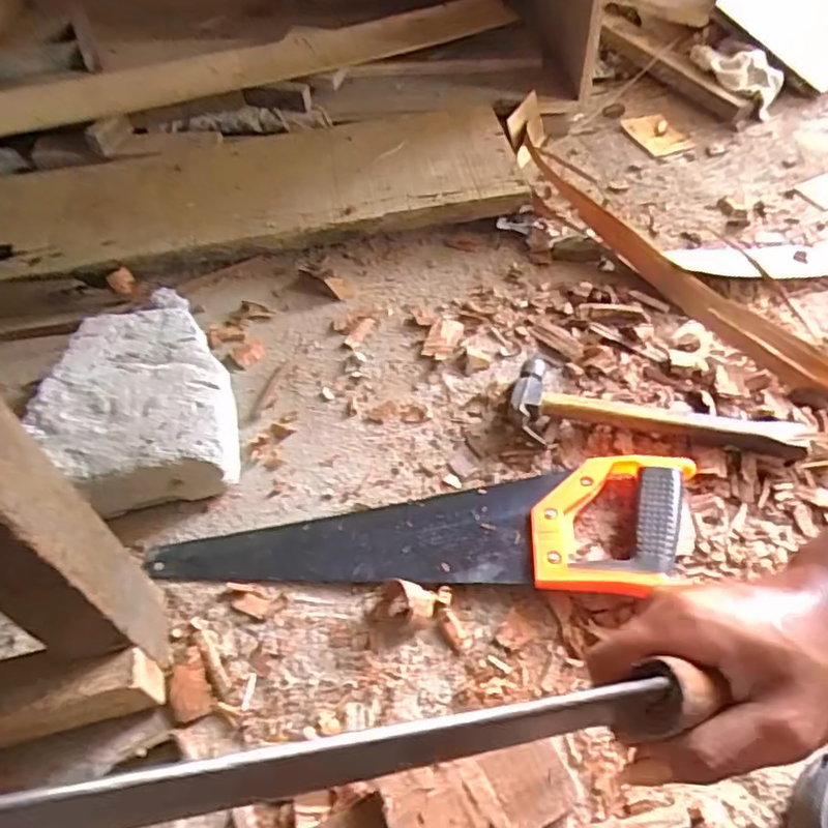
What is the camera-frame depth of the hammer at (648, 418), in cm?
57.9
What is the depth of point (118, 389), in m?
0.558
